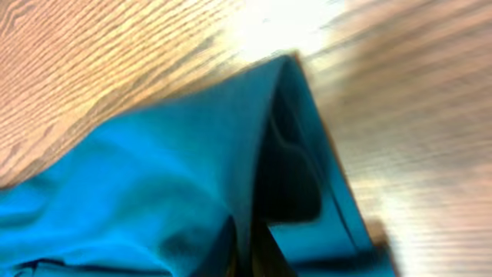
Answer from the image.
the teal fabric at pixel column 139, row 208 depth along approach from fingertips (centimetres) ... 10.4
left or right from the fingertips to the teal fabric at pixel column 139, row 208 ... left
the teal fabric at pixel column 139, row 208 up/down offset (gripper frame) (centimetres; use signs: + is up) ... -8.0
